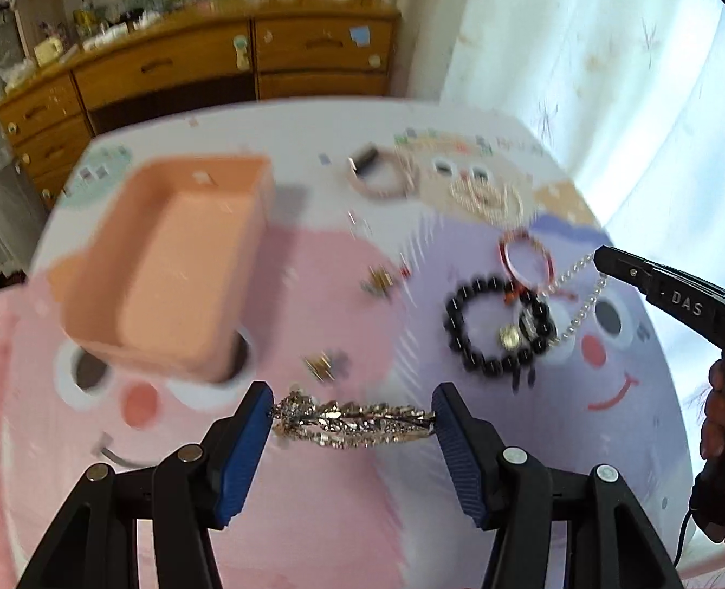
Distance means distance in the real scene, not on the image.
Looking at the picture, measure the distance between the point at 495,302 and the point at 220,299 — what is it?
20.4 cm

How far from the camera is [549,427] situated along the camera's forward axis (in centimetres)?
20.6

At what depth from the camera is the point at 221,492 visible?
60mm

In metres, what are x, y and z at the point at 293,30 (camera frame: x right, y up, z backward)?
(-0.148, 0.611, -0.577)

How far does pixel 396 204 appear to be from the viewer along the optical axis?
29.8 cm

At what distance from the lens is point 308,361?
21.3 cm

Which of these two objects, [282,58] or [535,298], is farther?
[282,58]

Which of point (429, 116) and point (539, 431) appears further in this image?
point (429, 116)

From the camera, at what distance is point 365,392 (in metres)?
0.208

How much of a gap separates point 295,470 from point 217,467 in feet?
0.431

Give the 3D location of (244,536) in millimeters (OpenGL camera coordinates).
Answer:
(-69, -144, -150)

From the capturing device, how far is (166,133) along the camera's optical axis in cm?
33.3

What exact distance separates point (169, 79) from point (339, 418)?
882 millimetres

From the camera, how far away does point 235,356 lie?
208 mm

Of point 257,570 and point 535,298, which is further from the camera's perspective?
point 535,298

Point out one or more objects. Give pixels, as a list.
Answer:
- blurred sparkly bracelet (350,422)

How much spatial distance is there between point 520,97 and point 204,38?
0.679m

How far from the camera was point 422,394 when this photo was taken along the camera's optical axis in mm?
211
